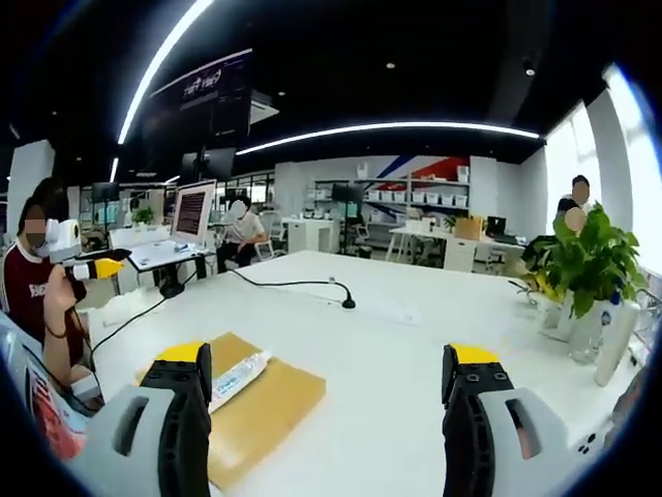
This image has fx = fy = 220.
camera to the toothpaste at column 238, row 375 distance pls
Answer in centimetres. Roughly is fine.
Roughly 24 cm.
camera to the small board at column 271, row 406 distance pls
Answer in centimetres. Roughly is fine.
Roughly 21 cm.
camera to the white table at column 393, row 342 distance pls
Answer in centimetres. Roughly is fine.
Roughly 41 cm.
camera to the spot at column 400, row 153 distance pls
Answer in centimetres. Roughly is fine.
Roughly 487 cm.
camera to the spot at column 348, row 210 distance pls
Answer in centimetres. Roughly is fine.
Roughly 413 cm.
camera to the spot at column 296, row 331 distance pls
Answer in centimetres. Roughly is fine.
Roughly 45 cm.
